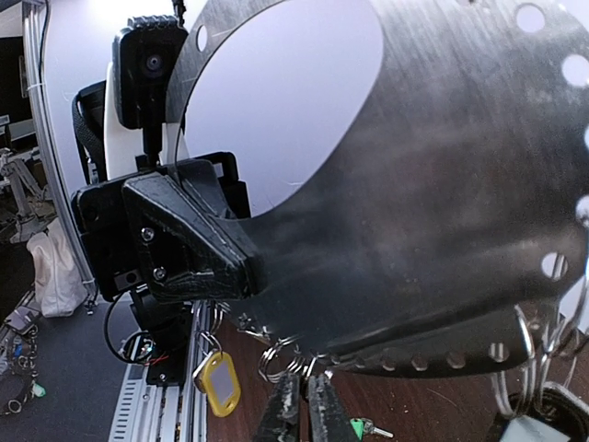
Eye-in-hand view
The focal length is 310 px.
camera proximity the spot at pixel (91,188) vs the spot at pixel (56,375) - the spot at pixel (91,188)
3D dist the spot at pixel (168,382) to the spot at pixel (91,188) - 17.3 inches
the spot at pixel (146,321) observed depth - 17.6 inches
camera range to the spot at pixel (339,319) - 3.2 inches
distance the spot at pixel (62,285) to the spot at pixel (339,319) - 29.6 inches
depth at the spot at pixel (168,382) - 17.2 inches
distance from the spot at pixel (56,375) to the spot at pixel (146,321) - 10.3 inches
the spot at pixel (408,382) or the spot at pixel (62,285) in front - the spot at pixel (408,382)
